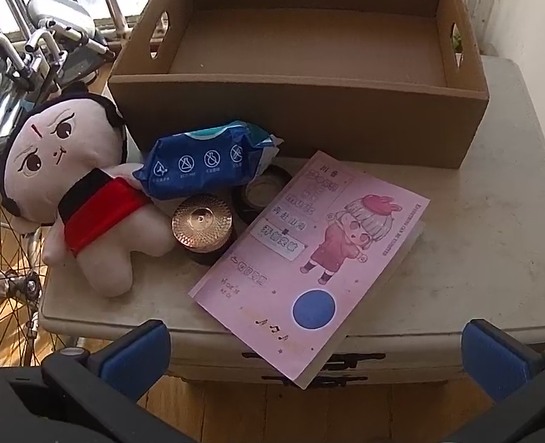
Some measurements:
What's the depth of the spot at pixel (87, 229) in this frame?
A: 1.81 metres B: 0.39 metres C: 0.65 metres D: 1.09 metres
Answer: B
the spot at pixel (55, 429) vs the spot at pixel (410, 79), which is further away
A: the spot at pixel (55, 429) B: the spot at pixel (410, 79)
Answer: B
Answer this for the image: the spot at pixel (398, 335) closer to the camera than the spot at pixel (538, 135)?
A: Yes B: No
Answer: A
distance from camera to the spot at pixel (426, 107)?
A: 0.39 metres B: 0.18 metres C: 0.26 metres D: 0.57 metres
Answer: A
